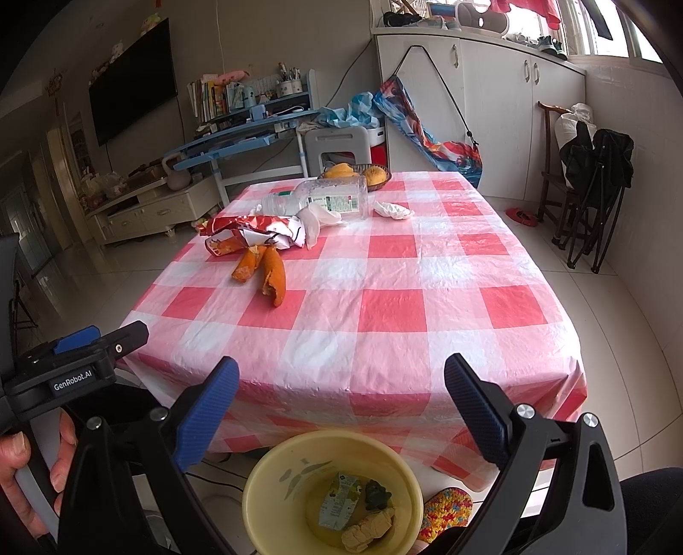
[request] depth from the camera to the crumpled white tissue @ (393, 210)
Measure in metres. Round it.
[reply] Approximately 0.35 m.
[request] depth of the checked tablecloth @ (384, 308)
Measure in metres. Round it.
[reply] Approximately 0.22 m.
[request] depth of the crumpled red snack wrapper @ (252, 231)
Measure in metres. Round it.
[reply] Approximately 0.28 m.
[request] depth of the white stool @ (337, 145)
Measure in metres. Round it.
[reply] Approximately 1.13 m.
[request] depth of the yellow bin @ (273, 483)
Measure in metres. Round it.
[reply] Approximately 0.28 m.
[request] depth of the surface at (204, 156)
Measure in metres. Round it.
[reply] Approximately 0.98 m.
